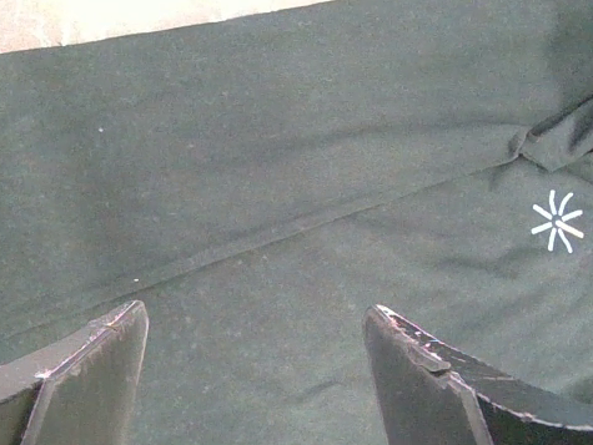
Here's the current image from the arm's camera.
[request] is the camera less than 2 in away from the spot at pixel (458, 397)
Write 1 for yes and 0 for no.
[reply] 0
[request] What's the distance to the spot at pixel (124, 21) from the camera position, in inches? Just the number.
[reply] 11.1
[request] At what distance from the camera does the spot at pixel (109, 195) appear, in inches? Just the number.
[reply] 10.8
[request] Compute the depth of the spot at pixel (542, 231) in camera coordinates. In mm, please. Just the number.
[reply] 403
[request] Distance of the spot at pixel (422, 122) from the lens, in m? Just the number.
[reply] 0.359
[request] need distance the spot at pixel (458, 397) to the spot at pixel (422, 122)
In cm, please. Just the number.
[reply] 30.0
